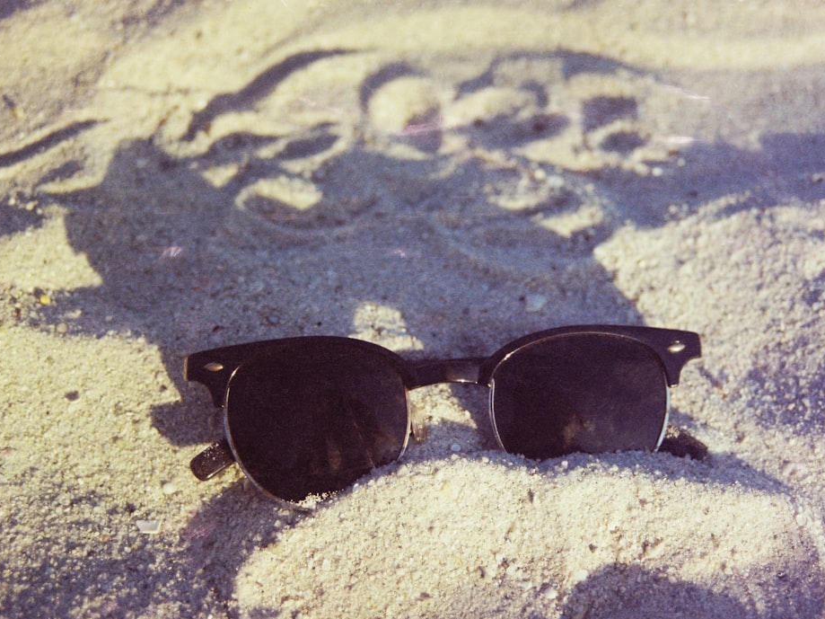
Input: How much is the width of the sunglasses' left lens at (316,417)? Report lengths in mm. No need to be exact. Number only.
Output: 48
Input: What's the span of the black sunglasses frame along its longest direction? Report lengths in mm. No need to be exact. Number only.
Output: 142
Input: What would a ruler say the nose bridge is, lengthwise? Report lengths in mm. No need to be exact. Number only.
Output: 20
